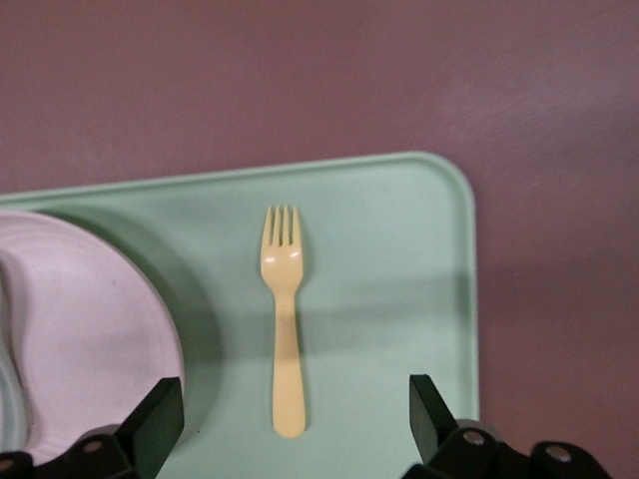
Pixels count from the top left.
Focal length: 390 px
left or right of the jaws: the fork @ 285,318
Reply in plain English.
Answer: To bring the tool in line with the fork @ 285,318, nudge it left.
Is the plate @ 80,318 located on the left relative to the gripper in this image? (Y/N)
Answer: Y
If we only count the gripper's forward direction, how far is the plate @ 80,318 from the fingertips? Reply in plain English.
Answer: Counting only the direction the gripper points, the plate @ 80,318 is ahead of the jaw tips by 95 millimetres.
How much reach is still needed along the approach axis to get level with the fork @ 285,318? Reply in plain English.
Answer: The fingertips would come level with the fork @ 285,318 after a forward move of 78 millimetres.
